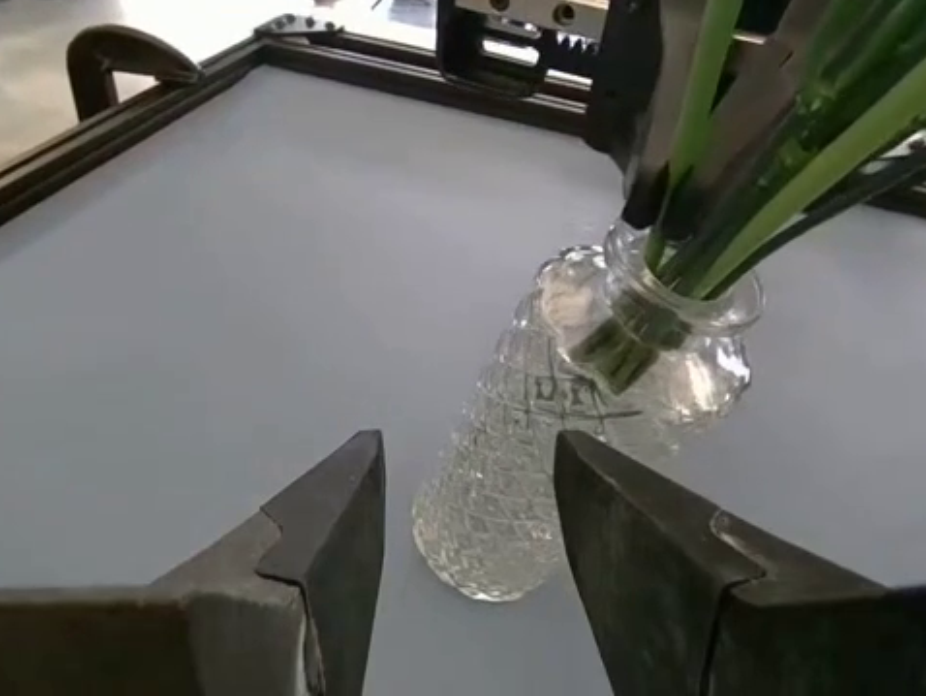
wrist-cam fingertip alignment to the vase at column 692, row 338: 1.5 inches to the right and 0.8 inches up
depth to the vase at column 692, row 338: 4.2 inches
